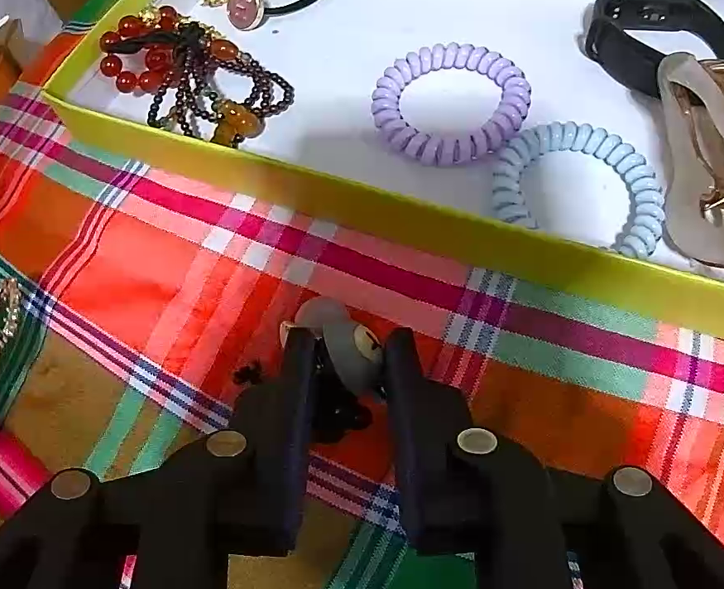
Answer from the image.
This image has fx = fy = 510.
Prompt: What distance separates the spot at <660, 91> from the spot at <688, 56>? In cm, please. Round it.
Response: approx 3 cm

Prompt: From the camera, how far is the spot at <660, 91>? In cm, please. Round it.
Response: I'd estimate 14 cm.

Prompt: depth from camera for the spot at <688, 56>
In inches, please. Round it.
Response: Its depth is about 4 in.

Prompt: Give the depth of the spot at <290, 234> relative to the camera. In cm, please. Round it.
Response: 16 cm from the camera.

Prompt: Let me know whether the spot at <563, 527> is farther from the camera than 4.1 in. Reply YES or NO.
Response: NO.

